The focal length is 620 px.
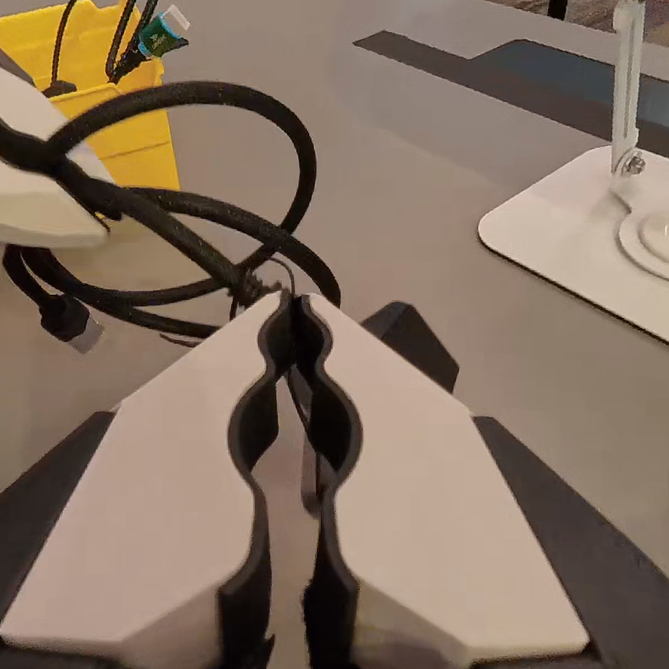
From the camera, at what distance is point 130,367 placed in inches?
14.28

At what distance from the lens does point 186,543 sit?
7.2cm

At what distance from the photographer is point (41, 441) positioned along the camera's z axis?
1.067ft

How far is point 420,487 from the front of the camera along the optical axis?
0.271ft

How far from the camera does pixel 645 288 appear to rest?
0.382m

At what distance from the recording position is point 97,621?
0.062 metres

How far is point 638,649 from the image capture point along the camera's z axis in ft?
0.213
